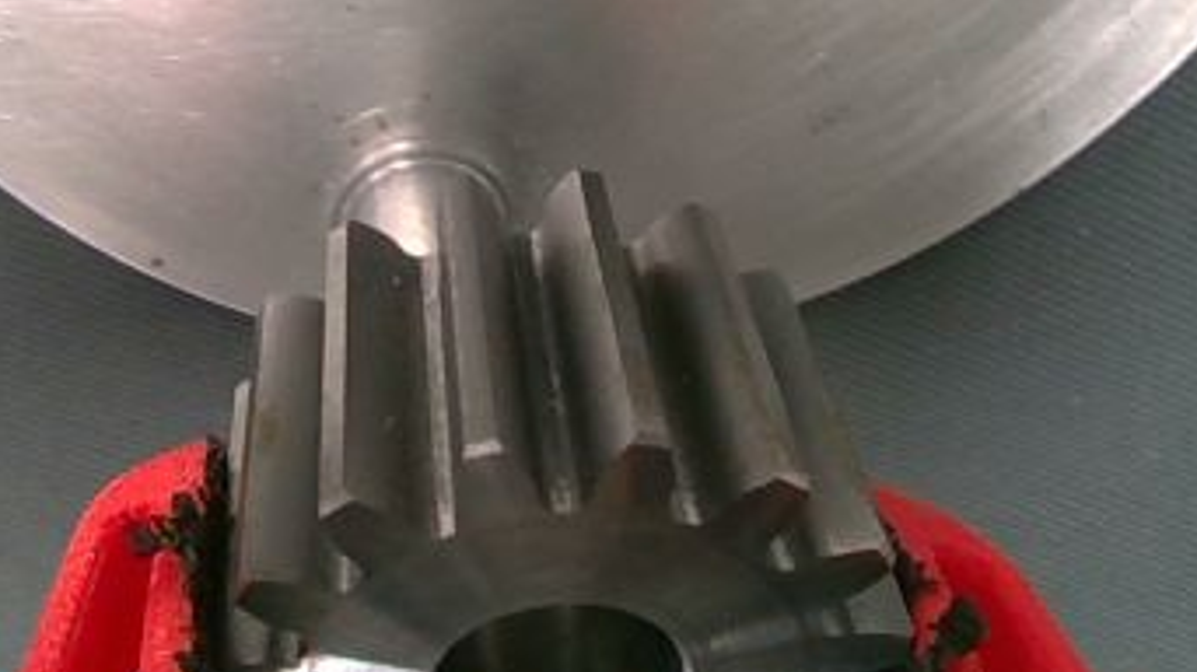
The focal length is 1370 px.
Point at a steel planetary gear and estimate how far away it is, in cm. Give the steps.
Location: (558, 533)
Opposite edges: (233, 475), (893, 555)
Span in pixels = sqrt((893 - 233)^2 + (555 - 475)^2) = 665 px
Actual span: about 3.8 cm
Depth = focal length * actual span / span in pixels = 1370 * 3.8 / 665 = 7.8 cm
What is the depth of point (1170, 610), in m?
0.174
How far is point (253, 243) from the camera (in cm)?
12.6
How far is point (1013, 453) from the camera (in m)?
0.156
